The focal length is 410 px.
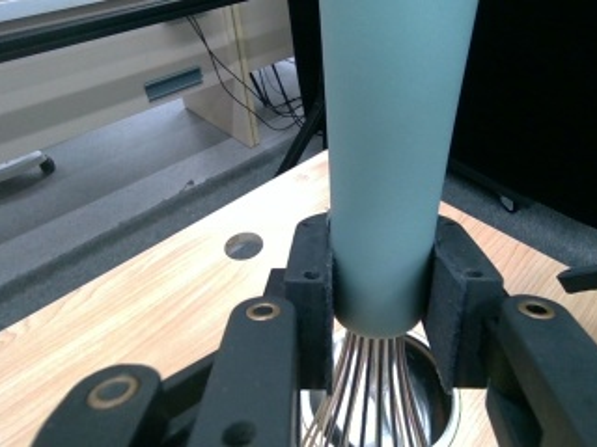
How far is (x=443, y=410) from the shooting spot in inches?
13.82

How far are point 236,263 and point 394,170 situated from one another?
446mm

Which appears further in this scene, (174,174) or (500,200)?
(174,174)

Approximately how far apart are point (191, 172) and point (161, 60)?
1.448ft

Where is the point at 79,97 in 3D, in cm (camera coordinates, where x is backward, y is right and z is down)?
(-127.1, -65.6, -37.9)

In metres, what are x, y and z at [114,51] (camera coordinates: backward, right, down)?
(-1.266, -0.551, -0.521)

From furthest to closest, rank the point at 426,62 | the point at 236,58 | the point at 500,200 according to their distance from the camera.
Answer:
the point at 236,58 → the point at 500,200 → the point at 426,62

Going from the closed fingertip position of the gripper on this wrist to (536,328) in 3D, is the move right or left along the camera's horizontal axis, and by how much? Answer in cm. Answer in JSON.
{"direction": "right", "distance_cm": 1.9}

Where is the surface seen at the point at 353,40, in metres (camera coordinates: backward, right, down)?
(-0.063, 0.009, -0.029)

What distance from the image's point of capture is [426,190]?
0.076 meters

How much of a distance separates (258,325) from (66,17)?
1188mm

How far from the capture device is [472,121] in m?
1.277

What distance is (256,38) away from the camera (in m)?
1.528

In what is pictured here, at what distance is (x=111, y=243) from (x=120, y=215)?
0.454 feet

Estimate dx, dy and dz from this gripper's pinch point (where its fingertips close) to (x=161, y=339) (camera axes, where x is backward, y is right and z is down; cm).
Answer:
(-32.3, -16.1, 11.4)

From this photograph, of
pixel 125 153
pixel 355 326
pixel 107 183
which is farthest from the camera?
pixel 125 153

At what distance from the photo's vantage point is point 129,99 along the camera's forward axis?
1.364 m

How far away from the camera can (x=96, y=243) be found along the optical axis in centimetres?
140.2

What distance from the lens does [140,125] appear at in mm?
1960

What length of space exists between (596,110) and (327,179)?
85.8cm

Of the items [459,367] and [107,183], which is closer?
[459,367]

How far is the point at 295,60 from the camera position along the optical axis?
1386 mm

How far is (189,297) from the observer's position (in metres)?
0.474

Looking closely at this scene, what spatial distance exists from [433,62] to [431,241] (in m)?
0.038

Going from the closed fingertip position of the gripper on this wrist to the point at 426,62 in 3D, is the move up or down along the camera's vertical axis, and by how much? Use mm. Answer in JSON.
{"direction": "up", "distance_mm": 33}

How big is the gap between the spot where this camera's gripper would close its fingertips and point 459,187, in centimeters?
152.0

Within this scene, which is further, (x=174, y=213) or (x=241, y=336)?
(x=174, y=213)
